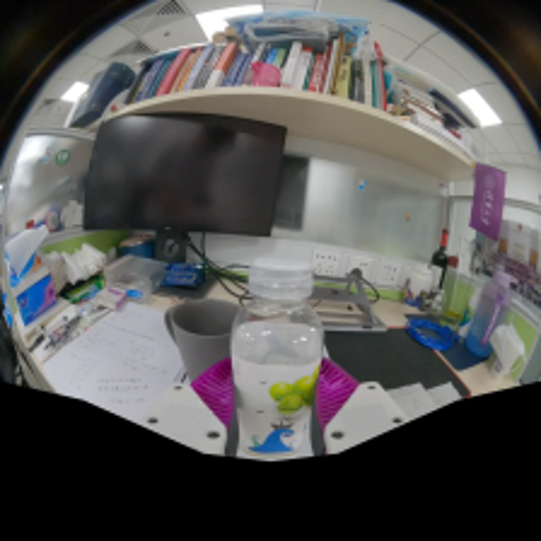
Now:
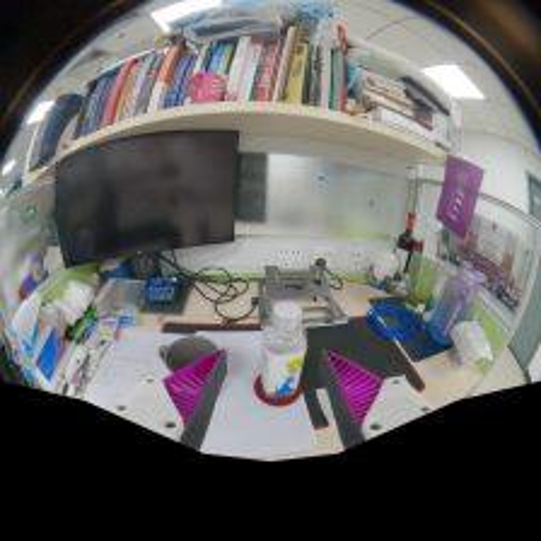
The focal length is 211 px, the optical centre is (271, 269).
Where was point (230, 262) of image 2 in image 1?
[263, 261]
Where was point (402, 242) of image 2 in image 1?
[436, 259]
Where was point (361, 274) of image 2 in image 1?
[396, 291]
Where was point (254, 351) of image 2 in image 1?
hidden
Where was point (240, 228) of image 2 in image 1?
[276, 227]
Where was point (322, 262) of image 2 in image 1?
[358, 271]
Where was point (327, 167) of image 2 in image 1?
[366, 177]
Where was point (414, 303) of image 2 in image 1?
[449, 319]
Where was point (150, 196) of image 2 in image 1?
[191, 173]
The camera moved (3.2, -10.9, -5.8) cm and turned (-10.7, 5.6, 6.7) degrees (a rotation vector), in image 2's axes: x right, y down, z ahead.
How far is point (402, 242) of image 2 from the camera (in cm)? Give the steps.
Match in image 1: (436, 259)
Lens distortion: too large to triangulate
Depth ≈ 64.8 cm
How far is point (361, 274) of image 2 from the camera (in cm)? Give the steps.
Match in image 1: (396, 291)
Lens distortion: too large to triangulate
Depth ≈ 74.4 cm
